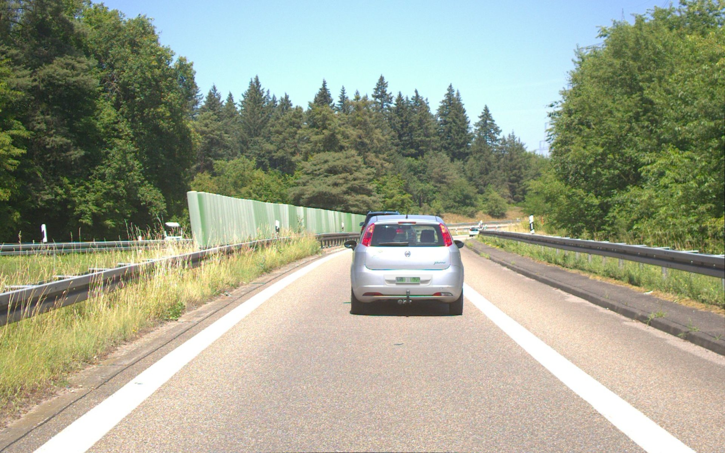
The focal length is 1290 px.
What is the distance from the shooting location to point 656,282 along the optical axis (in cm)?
2311

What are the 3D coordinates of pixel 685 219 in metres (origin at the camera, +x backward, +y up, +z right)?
(-35.79, 0.07, 9.02)

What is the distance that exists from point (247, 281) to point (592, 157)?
1173 inches

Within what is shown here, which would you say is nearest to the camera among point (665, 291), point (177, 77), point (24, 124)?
point (665, 291)

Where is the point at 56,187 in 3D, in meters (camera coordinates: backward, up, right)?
(-71.10, 1.86, -16.72)

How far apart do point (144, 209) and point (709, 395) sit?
2504 inches

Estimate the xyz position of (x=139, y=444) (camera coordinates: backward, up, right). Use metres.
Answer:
(-8.48, -1.45, -1.44)

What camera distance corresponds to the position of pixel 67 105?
7160cm

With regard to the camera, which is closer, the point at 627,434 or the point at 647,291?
the point at 627,434

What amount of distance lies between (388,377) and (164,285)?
21.3 ft

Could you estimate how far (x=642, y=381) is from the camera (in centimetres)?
1187

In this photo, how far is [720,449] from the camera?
8.49 meters

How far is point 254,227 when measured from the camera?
35.8 metres

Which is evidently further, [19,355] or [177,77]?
[177,77]

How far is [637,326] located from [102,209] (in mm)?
56874

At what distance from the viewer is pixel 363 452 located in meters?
8.30

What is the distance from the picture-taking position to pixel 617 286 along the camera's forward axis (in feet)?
80.1

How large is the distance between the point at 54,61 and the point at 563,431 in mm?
64596

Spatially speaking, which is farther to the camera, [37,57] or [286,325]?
[37,57]

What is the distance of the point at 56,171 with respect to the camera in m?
71.4

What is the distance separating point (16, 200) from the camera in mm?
64940

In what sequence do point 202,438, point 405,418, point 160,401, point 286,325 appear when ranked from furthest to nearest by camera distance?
point 286,325 → point 160,401 → point 405,418 → point 202,438

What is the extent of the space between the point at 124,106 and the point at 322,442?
219 ft
